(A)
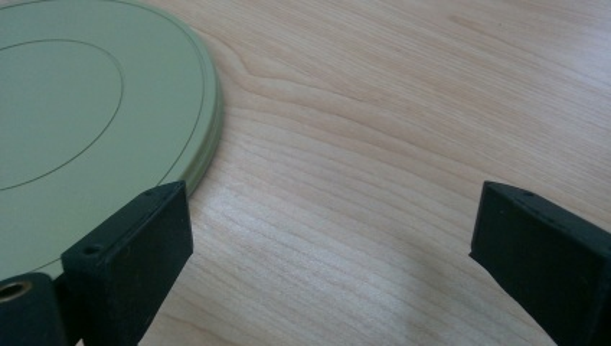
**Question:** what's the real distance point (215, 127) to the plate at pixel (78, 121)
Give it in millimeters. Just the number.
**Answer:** 56

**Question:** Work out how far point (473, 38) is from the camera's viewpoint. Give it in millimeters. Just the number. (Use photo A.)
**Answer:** 182

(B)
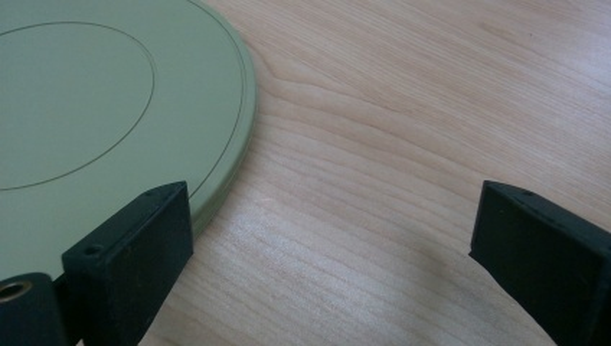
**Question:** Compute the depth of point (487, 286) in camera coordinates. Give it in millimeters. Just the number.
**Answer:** 110

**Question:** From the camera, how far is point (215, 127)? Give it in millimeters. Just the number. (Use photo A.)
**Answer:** 138

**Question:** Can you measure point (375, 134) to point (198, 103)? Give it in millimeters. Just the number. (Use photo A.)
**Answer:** 81

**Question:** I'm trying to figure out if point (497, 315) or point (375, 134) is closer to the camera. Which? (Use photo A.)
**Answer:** point (497, 315)

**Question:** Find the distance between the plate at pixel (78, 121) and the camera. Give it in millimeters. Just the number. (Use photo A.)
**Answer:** 130

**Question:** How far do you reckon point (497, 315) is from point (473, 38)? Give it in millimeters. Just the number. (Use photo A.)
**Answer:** 151

